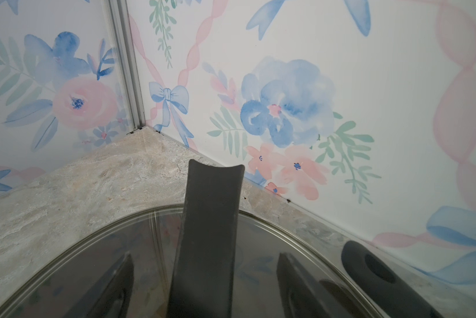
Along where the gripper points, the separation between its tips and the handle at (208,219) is 0.026 m.
